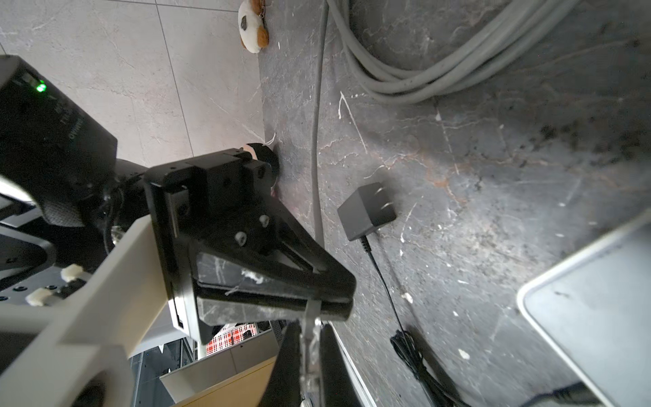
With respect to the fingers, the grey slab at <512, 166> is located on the right.
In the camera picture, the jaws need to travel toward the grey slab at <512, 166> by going up.
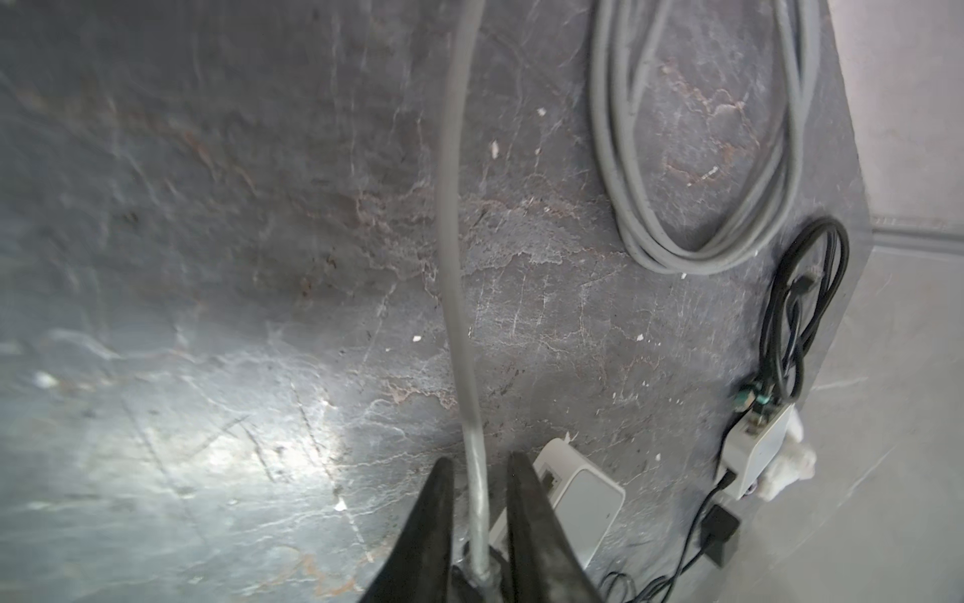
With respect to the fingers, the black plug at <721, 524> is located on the right.
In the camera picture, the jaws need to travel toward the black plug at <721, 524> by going down.
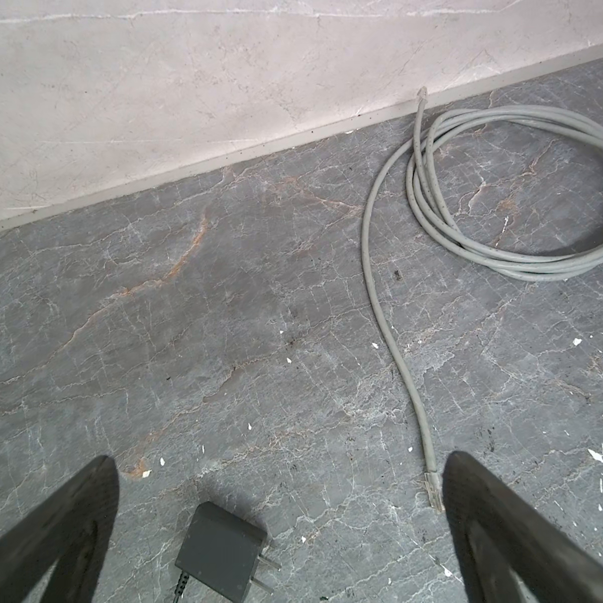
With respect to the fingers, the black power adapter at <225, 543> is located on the left.
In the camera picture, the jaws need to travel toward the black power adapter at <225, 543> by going down.
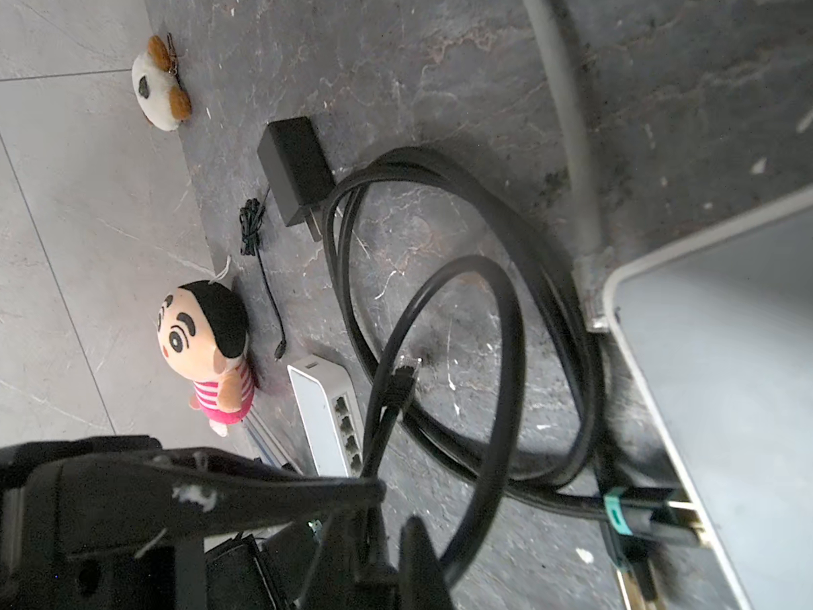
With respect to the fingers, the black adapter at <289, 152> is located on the left.
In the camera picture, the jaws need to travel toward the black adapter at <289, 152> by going up.
